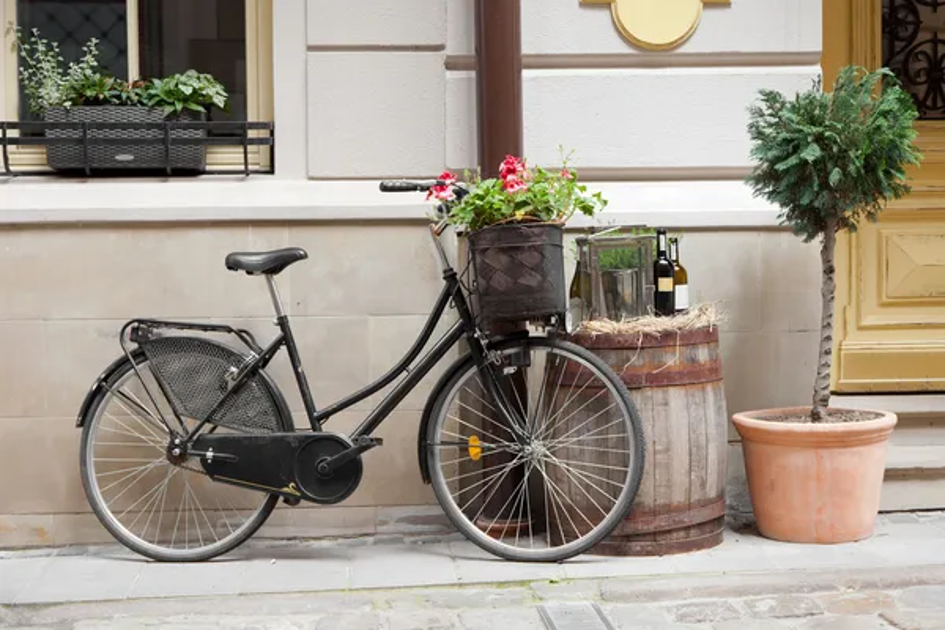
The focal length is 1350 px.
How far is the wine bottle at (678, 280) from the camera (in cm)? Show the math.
Edge pixels: (676, 237), (683, 311)
Physical size ≈ 28.8 cm
Apparent size = sqrt((683 - 676)^2 + (311 - 237)^2) = 74 px
Depth = focal length * physical size / apparent size = 1350 * 28.8 / 74 = 525.4 cm
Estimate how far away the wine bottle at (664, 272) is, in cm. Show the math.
Edge pixels: (664, 229), (664, 315)
Physical size ≈ 33.0 cm
Apparent size = 315 - 229 = 86 px
Depth = focal length * physical size / apparent size = 1350 * 33.0 / 86 = 518.0 cm
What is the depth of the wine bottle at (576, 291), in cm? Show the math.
Edge pixels: (575, 263), (579, 326)
Physical size ≈ 24.1 cm
Apparent size = sqrt((579 - 575)^2 + (326 - 263)^2) = 63 px
Depth = focal length * physical size / apparent size = 1350 * 24.1 / 63 = 516.4 cm
